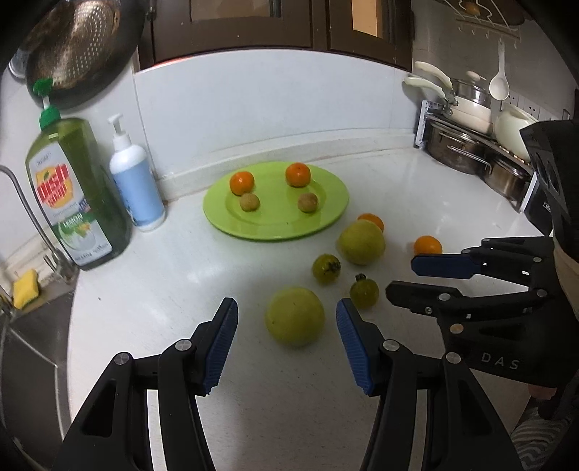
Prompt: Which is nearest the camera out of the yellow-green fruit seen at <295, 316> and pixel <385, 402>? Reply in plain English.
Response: Pixel <385, 402>, it seems.

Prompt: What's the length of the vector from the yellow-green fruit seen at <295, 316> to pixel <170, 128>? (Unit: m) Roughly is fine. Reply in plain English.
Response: Approximately 0.35 meters.

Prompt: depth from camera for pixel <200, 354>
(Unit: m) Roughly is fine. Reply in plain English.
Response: Around 0.07 meters.

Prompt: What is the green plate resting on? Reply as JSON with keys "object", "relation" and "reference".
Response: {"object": "green plate", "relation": "on", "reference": "white counter"}

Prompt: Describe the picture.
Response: A kitchen counter holds loose green and orange fruits, a green plate with orange and brown fruits, and bottles near a sink, while black gripper parts reach in from the bottom and right and pots stand at the back.

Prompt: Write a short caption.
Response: Round fruits and a green plate sit on a white kitchen counter, with black robot grippers in view.

